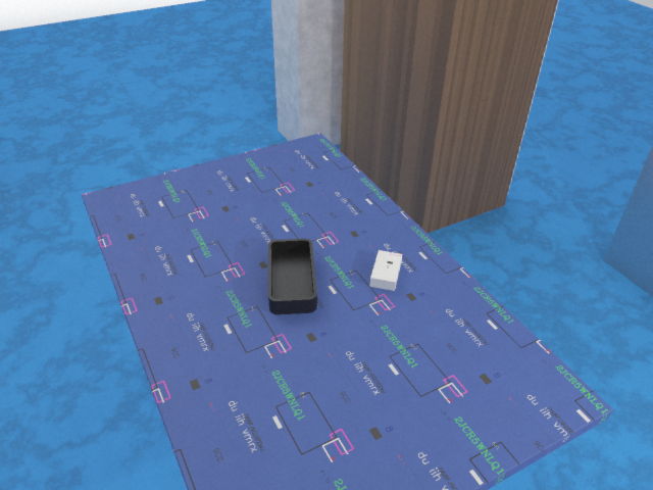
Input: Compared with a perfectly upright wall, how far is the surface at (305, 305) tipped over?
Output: 0°
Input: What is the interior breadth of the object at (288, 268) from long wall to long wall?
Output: 8.0 centimeters
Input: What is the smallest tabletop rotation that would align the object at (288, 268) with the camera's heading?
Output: 5°
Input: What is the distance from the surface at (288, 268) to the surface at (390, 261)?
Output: 21.0 centimeters
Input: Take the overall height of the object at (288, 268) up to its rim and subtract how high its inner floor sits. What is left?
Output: 3.1 centimeters
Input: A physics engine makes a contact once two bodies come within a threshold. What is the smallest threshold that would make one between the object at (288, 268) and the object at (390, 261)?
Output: 10.9 centimeters
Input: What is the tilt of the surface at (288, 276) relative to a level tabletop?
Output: 0°
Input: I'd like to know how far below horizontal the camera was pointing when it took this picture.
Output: 40°
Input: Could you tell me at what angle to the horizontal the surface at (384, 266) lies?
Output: 0°
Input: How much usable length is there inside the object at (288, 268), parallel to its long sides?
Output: 16.7 centimeters
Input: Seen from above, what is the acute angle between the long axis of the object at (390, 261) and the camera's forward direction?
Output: 14°
